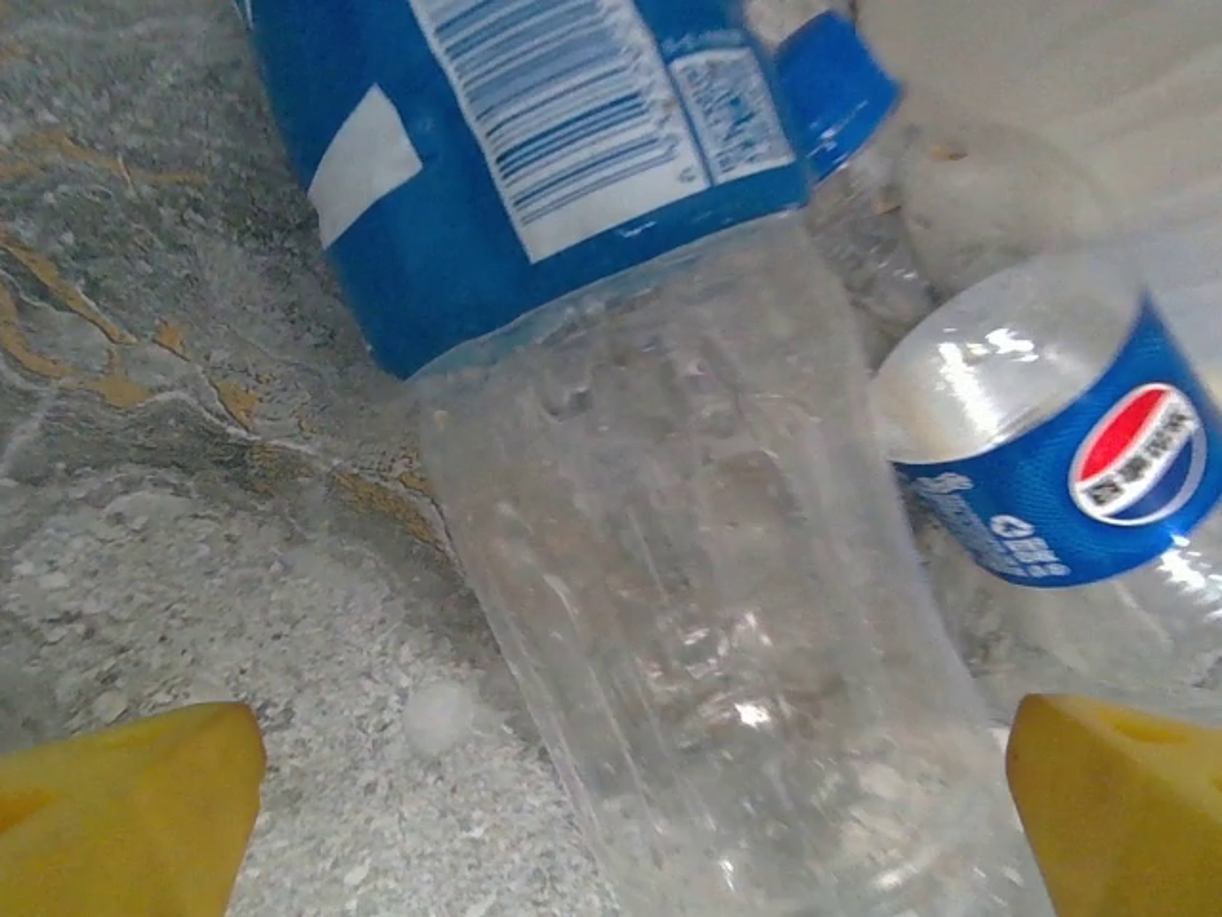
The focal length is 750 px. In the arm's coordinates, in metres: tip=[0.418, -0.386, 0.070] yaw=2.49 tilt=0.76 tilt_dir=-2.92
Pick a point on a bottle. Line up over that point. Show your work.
Bottle: at (600, 201)
Where the gripper would land: (498, 682)
Error right in the picture: about -0.015 m, ignoring height (the point only appears right of the landing spot because of the viewpoint)
Error up in the picture: about 0.059 m
Picture right, in the arm's axes = (cos(yaw), sin(yaw)) = (cos(2.49), sin(2.49)) = (-0.795, 0.606)
Picture up, in the arm's axes = (-sin(yaw), cos(yaw)) = (-0.606, -0.795)
Move = error right * picture right + error up * picture up = -0.015 * (-0.795, 0.606) + 0.059 * (-0.606, -0.795) = (-0.024, -0.056) m
New position = tip + move = (0.418, -0.386) + (-0.024, -0.056) = (0.394, -0.442) m
Length of the move = sqrt((-0.024)^2 + (-0.056)^2) = 0.061 m
Lined up before the move (within 0.02 m)? 0.061 >= 0.02, so no
